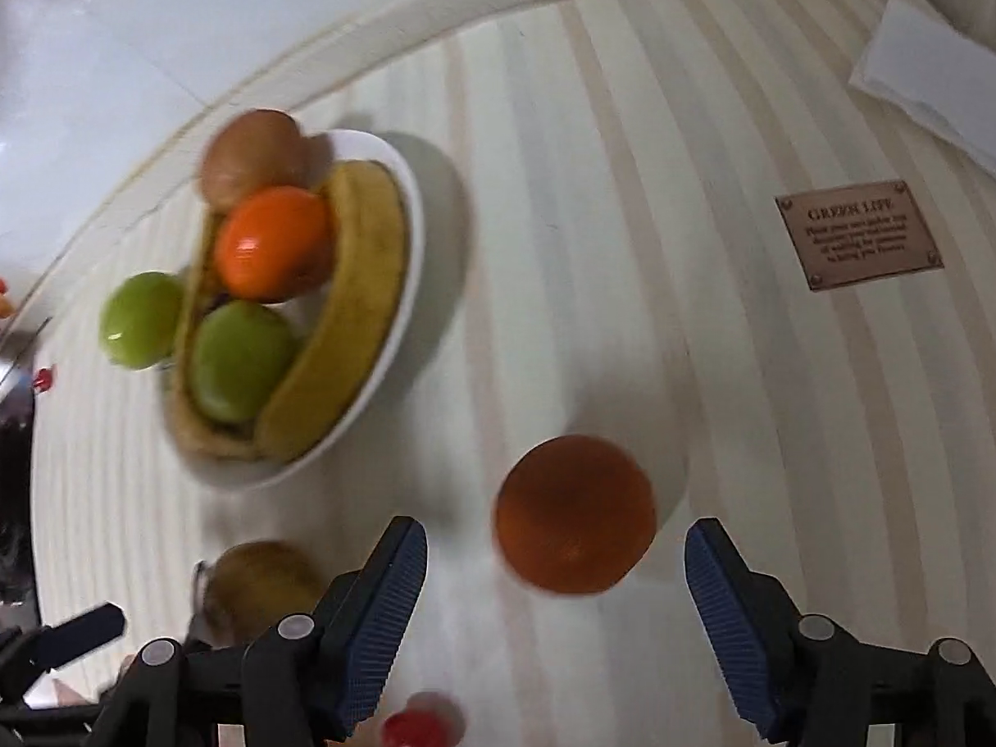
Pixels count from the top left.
Not the length, the width: how wide is the brownish fruit at 573,511 in mm?
Answer: 51mm.
From where this photo was taken, how far away is the banana at 332,366 in mm?
Answer: 201mm.
Please tell me whether the white plate or the green apple at 245,348 is farther from the camera.
Answer: The white plate.
Can you see whether the orange at 277,240 or the brownish fruit at 573,511 is farther from the camera?
Answer: The orange.
